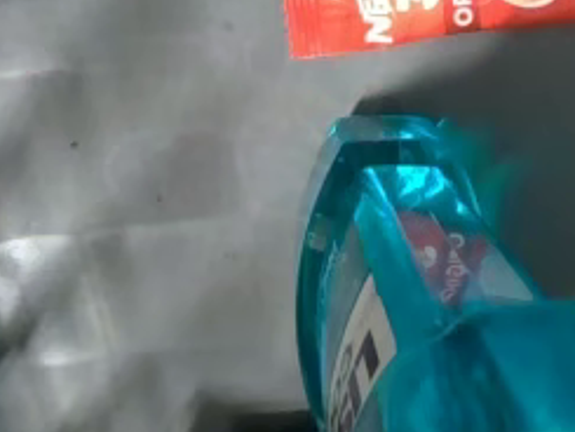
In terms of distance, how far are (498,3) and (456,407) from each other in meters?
0.112

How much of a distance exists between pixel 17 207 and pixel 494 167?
0.111m

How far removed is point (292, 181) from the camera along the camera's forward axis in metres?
0.179

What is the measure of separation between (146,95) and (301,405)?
0.278 feet

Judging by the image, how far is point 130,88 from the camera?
17.8 cm

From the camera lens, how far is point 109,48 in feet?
0.575

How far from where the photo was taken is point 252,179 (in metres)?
0.181

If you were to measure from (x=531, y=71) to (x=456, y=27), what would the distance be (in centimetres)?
2.0

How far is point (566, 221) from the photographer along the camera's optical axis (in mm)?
172

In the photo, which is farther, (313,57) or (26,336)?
(26,336)

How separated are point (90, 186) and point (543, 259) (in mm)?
107

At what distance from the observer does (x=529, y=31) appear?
6.31 inches

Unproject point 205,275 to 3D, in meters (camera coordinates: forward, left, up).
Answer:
(0.190, 0.019, -0.015)

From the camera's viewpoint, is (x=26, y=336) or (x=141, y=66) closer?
(x=141, y=66)

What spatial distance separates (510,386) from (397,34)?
0.109 meters

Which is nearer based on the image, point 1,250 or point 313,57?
point 313,57

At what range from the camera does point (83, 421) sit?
8.19 inches

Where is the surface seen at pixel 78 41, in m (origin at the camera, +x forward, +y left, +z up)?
(0.176, 0.043, 0.037)

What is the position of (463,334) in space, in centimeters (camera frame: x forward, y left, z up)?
(7.5, -1.8, -1.2)

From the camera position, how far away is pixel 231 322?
193 mm

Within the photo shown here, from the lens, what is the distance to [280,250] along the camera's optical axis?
185 mm
